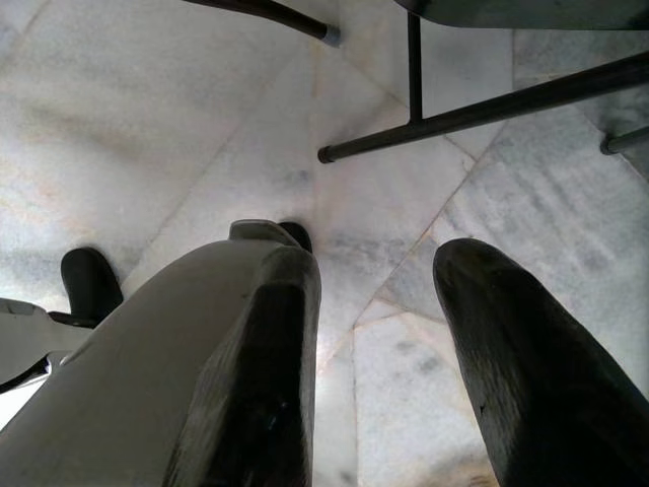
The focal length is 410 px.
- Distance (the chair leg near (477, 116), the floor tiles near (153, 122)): 46 centimetres
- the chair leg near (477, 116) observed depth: 38 centimetres
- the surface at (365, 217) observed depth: 63 centimetres
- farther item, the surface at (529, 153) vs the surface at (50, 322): the surface at (529, 153)
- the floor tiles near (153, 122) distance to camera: 61 centimetres
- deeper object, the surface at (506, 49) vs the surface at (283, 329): the surface at (506, 49)
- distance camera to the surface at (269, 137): 62 centimetres
